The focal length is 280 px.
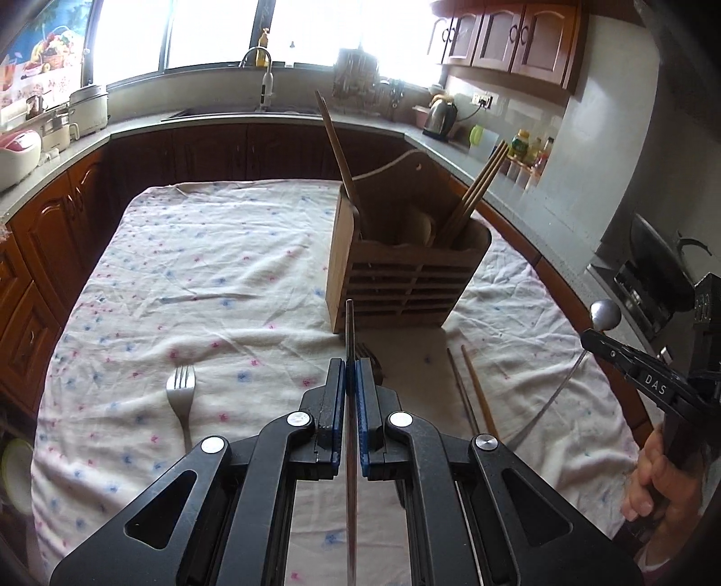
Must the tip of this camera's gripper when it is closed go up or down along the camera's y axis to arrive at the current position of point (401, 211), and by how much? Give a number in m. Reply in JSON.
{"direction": "up", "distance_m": 0.120}

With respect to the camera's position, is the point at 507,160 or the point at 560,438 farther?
the point at 507,160

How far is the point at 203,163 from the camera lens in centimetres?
103.6

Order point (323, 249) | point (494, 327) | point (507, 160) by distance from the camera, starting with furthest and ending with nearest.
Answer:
point (507, 160)
point (323, 249)
point (494, 327)

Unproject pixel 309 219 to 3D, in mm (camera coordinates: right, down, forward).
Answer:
(-63, -128, 454)

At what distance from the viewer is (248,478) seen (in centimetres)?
5.0

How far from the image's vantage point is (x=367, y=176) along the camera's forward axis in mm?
244

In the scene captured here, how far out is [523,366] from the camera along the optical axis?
30.3cm

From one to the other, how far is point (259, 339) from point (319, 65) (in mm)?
1753

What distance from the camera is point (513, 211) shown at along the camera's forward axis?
1.956ft

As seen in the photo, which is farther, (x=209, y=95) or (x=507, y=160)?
(x=209, y=95)

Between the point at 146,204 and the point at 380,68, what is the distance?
149.5 centimetres

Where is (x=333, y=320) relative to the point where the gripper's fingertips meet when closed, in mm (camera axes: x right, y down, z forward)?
(-14, -9, 164)

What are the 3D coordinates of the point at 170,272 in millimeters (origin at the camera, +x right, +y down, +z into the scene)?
(-230, -31, 311)

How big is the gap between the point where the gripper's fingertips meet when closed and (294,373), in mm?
137

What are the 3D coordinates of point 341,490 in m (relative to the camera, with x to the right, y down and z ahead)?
(-0.004, 0.154, 0.181)

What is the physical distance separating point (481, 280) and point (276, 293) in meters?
0.325

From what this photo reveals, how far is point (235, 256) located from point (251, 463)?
33.9 centimetres

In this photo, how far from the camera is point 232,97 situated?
4.078ft

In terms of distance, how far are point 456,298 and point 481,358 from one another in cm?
8.3

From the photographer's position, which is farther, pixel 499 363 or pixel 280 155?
pixel 280 155

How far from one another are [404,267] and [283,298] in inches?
5.75

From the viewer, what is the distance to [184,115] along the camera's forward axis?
104.2cm

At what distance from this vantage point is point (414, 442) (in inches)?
2.52

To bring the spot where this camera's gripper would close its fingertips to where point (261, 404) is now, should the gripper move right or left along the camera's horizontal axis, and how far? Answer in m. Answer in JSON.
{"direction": "left", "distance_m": 0.074}

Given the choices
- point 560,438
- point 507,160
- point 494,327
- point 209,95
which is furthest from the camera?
point 209,95

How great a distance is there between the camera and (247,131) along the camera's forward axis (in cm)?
98.9
